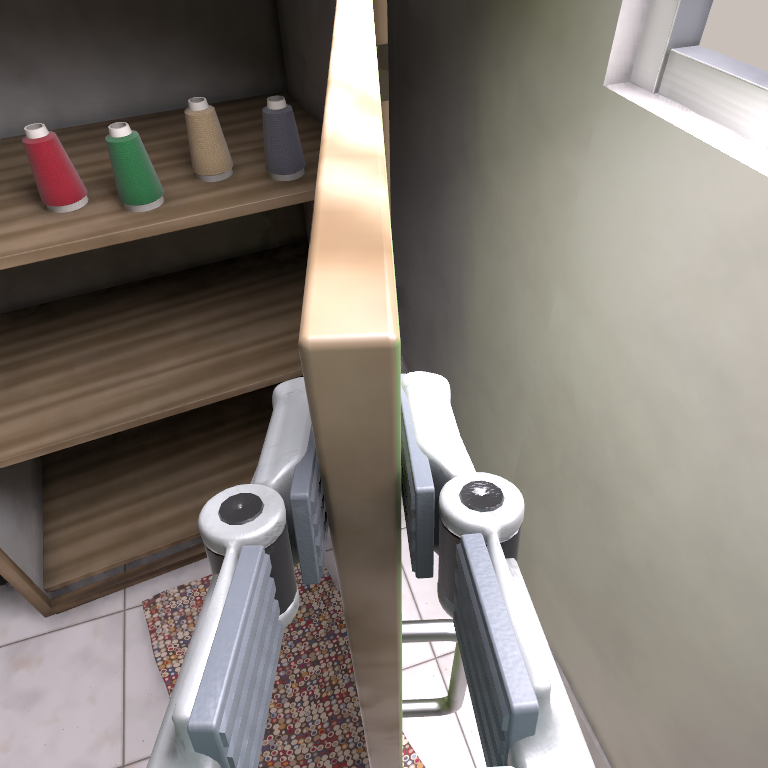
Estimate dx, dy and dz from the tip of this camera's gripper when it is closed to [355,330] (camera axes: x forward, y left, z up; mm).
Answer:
(-47, 0, 24)

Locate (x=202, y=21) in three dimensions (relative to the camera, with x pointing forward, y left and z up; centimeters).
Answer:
(105.9, 33.5, 66.9)

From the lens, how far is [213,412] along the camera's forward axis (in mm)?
1561

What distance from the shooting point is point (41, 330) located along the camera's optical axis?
120.7 cm

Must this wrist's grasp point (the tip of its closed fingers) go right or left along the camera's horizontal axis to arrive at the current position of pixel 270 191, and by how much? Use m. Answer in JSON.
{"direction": "left", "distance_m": 0.168}

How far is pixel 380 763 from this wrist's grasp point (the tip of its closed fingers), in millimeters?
211

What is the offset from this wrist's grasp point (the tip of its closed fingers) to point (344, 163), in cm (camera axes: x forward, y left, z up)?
(-0.4, 0.4, 6.6)

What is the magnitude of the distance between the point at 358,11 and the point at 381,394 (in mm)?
206

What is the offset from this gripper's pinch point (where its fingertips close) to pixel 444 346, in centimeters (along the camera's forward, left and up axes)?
(114.3, -13.9, 9.9)

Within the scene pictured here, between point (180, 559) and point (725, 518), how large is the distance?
1102 mm

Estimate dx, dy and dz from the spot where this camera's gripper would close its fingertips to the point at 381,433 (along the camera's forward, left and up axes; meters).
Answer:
(-0.033, -0.004, 0.007)

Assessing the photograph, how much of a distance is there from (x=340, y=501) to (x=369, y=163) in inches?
2.99

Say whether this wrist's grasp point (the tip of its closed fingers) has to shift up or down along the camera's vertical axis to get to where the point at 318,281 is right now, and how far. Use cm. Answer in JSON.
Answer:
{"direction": "up", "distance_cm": 3.3}

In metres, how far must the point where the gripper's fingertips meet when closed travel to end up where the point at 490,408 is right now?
0.985

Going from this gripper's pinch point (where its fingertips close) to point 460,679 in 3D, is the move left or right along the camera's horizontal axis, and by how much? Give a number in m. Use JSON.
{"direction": "right", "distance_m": 0.047}

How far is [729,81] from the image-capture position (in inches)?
19.23

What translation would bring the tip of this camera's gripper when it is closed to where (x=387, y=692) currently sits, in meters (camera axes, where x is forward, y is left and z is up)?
(0.064, -0.006, -0.092)

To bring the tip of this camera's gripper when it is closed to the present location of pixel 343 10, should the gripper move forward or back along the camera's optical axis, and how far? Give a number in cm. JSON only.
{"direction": "forward", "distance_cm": 10.0}

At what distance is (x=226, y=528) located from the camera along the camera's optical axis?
0.316 ft

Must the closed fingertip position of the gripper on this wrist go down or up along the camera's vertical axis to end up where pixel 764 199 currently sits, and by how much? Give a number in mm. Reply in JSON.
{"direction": "up", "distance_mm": 158}
